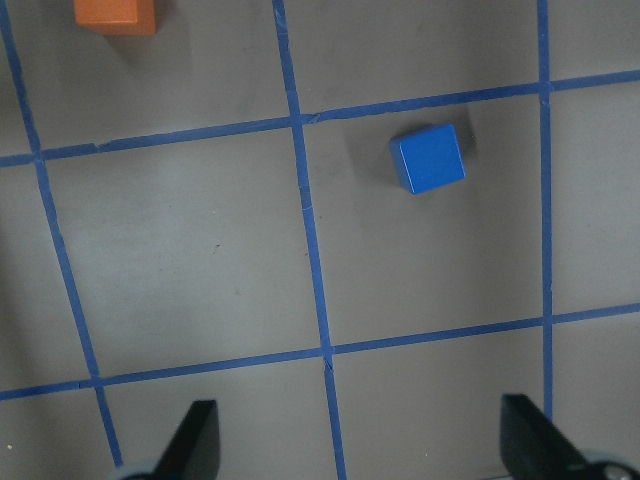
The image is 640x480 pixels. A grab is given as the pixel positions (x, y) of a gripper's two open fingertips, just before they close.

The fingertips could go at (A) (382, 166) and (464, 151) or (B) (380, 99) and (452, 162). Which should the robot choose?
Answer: A

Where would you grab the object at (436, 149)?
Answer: [[386, 169], [460, 145]]

